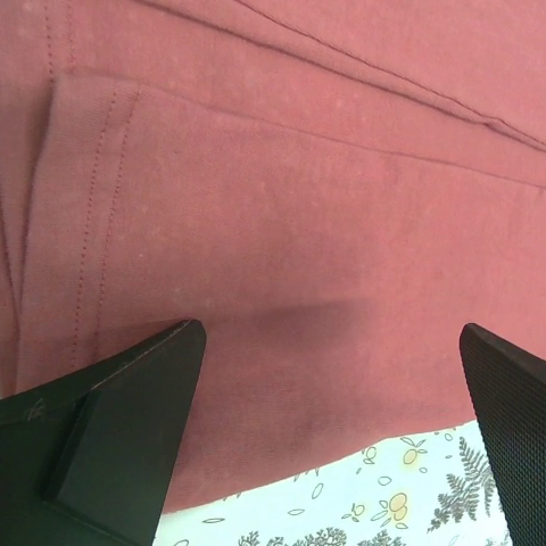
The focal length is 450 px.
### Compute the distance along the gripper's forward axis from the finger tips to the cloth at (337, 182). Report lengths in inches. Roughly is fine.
2 in

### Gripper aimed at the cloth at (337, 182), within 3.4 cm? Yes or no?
yes

